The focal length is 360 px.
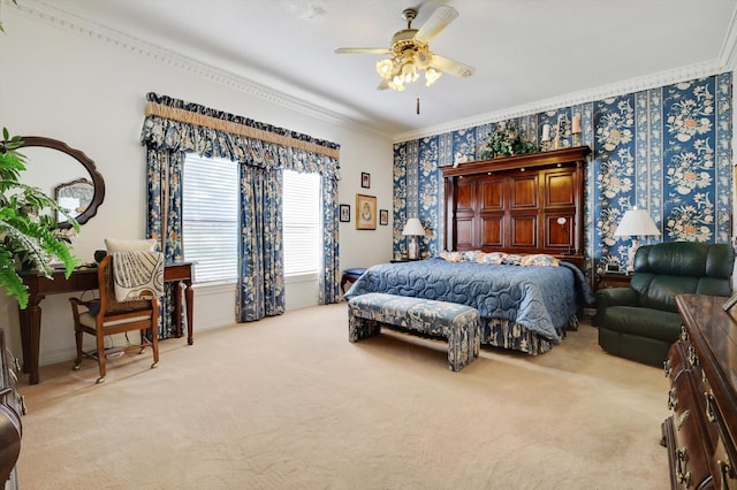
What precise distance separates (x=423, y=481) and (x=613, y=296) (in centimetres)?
282

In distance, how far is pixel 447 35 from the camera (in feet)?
10.9

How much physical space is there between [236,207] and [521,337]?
3482 mm

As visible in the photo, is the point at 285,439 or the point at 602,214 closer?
the point at 285,439

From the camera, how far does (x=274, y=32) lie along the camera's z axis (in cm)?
327

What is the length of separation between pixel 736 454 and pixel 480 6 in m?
3.22

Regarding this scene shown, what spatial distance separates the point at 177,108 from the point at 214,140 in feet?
1.52

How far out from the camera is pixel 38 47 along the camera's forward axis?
9.64ft

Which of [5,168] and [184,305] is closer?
[5,168]

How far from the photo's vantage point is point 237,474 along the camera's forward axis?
1666 mm

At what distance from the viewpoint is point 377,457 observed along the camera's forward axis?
1788mm

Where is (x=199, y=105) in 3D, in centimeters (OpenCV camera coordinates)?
(-186, -154, 391)

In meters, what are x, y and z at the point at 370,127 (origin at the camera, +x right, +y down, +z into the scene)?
(0.03, -2.04, 6.14)

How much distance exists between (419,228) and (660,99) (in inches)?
138

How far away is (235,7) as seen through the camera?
2906 millimetres

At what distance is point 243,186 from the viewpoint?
435 cm

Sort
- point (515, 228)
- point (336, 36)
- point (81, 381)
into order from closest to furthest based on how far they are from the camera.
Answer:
1. point (81, 381)
2. point (336, 36)
3. point (515, 228)

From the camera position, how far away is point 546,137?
16.0ft

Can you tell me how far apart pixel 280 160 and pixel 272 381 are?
9.70ft

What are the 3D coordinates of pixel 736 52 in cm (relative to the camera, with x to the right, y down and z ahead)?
(352, -185, 340)

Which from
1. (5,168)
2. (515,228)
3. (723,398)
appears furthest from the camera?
(515,228)

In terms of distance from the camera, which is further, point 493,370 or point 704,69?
point 704,69

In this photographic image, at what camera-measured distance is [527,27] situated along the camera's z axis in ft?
10.4
